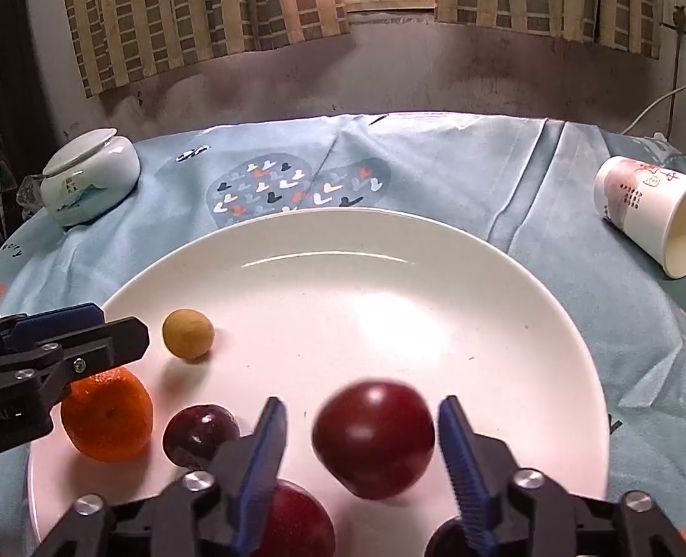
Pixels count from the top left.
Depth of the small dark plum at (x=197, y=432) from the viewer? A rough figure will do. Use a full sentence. The camera is separated from the small dark plum at (x=197, y=432) by 5 inches.
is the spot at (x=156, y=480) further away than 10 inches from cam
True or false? false
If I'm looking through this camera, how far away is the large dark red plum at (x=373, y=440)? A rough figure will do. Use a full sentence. The large dark red plum at (x=373, y=440) is at a depth of 4 inches.
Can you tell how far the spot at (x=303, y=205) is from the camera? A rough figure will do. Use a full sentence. From the look of it, the spot at (x=303, y=205) is 12 inches from the camera.
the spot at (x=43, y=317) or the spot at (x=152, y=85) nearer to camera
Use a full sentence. Between the spot at (x=152, y=85) and the spot at (x=43, y=317), the nearer to the camera turns out to be the spot at (x=43, y=317).
